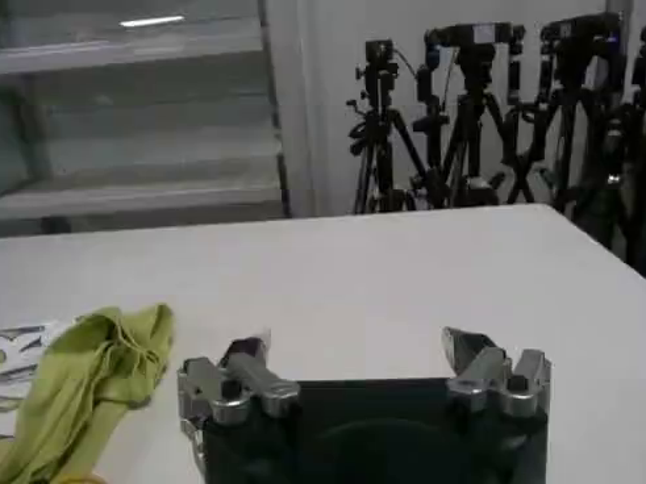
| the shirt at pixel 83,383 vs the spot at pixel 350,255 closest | shirt at pixel 83,383 |
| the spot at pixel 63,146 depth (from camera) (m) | 1.55 |
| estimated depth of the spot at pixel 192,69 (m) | 1.43 |
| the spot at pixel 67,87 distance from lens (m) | 1.48 |
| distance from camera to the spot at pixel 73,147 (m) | 1.55 |
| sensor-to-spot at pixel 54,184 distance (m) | 1.45 |
